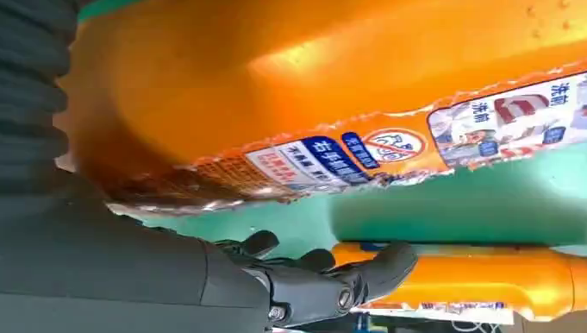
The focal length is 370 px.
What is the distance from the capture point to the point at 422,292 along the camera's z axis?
1.285ft

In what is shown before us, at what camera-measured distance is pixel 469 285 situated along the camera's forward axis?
37.5 cm

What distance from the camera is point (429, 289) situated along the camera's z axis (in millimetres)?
389

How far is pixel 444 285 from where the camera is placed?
0.383 meters

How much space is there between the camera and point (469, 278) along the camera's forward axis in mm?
375

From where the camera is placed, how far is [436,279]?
0.386 meters

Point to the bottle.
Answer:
(371, 77)
